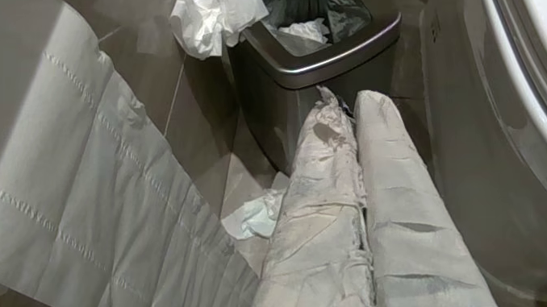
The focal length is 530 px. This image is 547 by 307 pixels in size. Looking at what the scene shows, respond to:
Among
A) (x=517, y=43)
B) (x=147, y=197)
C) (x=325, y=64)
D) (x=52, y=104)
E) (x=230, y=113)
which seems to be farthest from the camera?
(x=230, y=113)

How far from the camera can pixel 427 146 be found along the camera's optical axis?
855 millimetres

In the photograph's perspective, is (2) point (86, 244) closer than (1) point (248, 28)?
Yes

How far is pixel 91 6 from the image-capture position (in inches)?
15.83

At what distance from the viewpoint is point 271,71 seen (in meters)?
0.583

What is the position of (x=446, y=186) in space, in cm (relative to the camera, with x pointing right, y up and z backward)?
(25.9, -5.0, -77.3)

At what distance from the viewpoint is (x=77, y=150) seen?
211 millimetres

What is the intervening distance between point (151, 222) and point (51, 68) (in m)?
0.115

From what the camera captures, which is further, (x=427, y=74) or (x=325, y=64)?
(x=427, y=74)

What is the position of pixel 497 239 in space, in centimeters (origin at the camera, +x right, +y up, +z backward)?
(29.1, -11.2, -66.7)

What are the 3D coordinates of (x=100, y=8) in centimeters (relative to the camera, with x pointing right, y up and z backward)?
(-13.6, 11.5, -41.7)

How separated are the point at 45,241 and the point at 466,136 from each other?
1.997ft

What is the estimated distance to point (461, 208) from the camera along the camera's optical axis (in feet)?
2.391

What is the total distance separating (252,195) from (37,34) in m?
0.656

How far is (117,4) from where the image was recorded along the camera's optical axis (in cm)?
44.4

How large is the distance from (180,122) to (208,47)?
0.309 ft

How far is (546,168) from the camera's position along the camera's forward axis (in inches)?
15.02

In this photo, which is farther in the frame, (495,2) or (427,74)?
(427,74)

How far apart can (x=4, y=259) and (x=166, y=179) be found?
13.2cm

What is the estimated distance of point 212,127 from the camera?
30.25 inches

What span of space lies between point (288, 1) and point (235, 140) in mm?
260

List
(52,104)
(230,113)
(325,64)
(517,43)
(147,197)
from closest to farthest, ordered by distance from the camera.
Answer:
(52,104), (147,197), (517,43), (325,64), (230,113)

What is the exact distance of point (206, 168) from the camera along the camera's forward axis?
741 millimetres
